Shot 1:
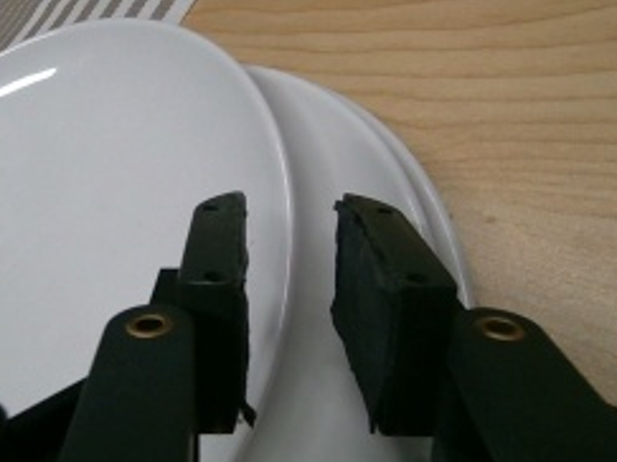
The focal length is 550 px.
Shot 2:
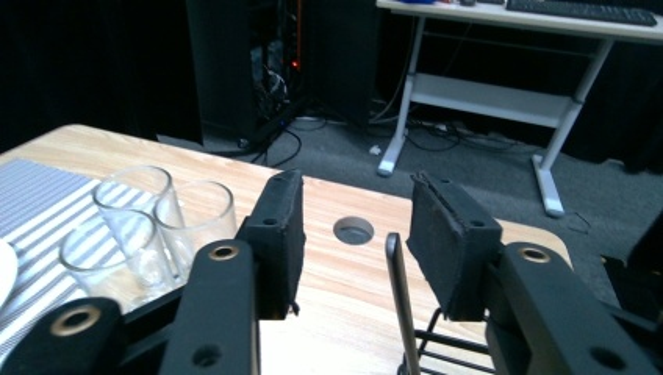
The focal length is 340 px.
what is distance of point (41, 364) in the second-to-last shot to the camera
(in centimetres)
17.4 centimeters

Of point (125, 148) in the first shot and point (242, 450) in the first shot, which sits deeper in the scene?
Point (125, 148) in the first shot

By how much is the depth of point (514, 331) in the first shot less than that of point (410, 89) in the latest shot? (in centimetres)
160.6 centimeters

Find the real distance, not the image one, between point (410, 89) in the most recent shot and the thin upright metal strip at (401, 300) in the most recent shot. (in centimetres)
168.1 centimeters

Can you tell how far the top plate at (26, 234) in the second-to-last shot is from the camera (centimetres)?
20.0 centimeters

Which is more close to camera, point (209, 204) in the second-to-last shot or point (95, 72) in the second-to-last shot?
Point (209, 204) in the second-to-last shot

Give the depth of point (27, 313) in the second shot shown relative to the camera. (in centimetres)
31.3 centimeters

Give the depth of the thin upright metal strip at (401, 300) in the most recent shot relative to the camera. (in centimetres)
13.0 centimeters

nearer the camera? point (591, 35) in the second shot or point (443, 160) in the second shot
Point (591, 35) in the second shot

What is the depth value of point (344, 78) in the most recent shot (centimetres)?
170.0 centimeters

